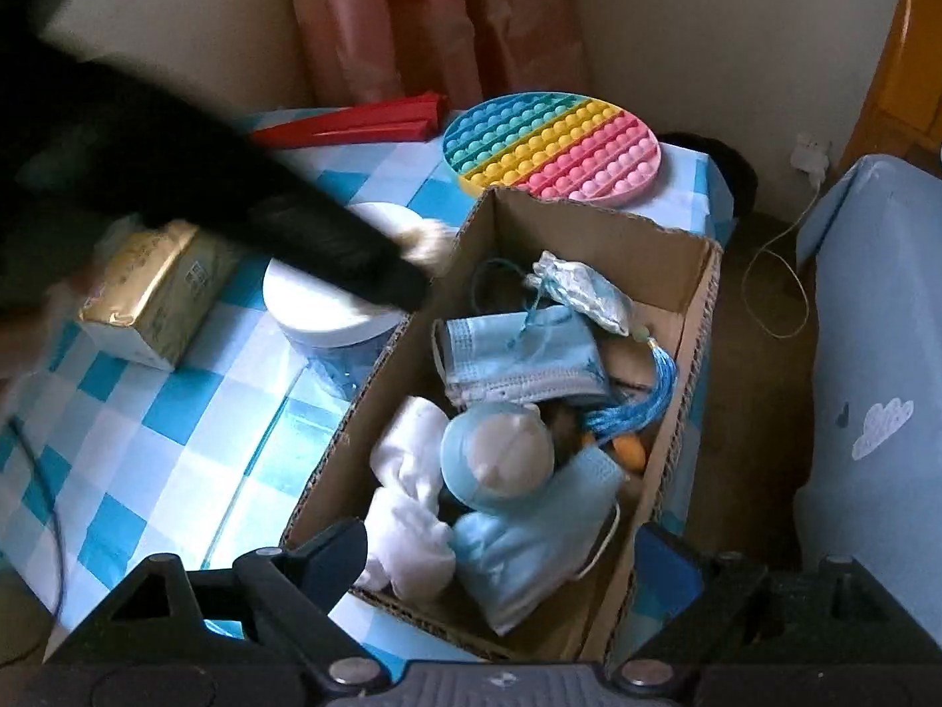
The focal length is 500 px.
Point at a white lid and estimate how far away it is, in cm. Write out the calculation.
Position in the image: (510, 447)
Opposite edges: (467, 461), (552, 447)
Span in the image = √((552 - 467)² + (461 - 447)²) = 86 px
Actual span ≈ 3.3 cm
Depth = focal length × actual span / span in the image = 500 × 3.3 / 86 = 19.2 cm
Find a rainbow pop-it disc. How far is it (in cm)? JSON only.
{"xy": [543, 144], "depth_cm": 38.1}
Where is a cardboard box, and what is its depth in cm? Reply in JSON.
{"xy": [162, 279], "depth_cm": 26.5}
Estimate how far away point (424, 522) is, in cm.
18.9
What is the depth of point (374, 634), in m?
0.218
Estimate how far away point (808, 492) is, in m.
0.642
